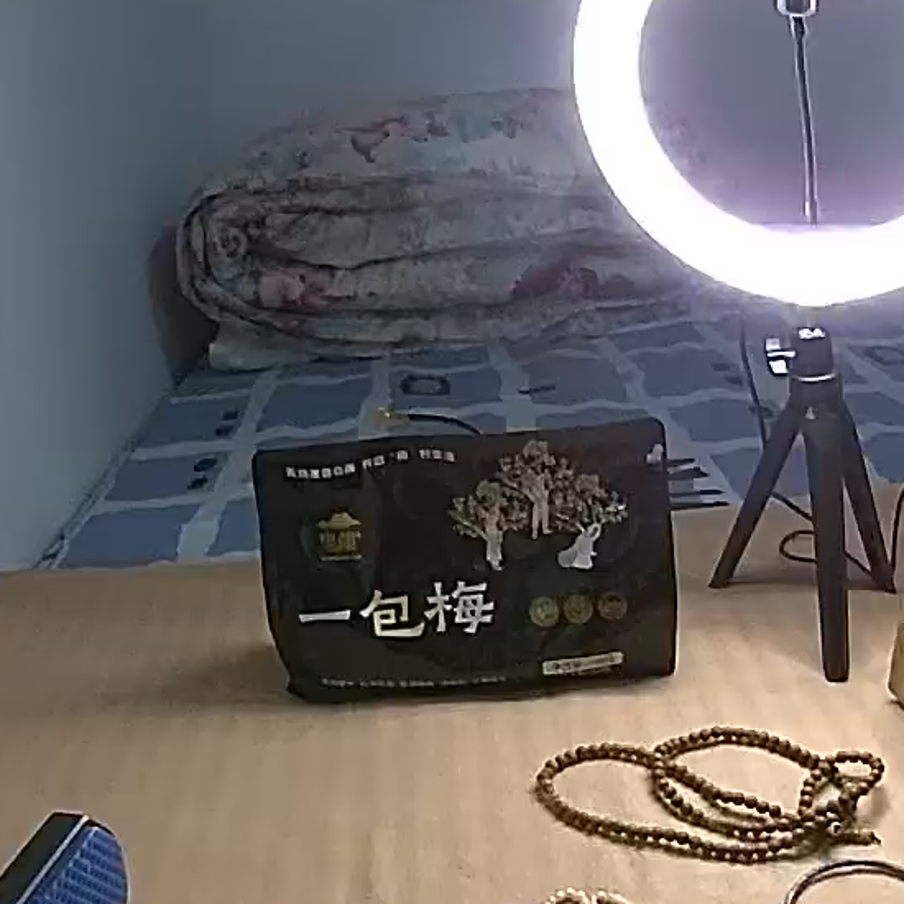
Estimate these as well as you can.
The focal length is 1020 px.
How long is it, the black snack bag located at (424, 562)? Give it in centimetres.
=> Estimated 23.6 cm.
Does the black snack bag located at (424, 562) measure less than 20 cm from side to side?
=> yes
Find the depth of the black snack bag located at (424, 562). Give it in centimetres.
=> Roughly 58.1 cm from the viewpoint.
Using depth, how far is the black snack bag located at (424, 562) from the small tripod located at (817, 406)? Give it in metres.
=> Roughly 0.250 m.
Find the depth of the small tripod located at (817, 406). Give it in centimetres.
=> Roughly 58.8 cm from the viewpoint.
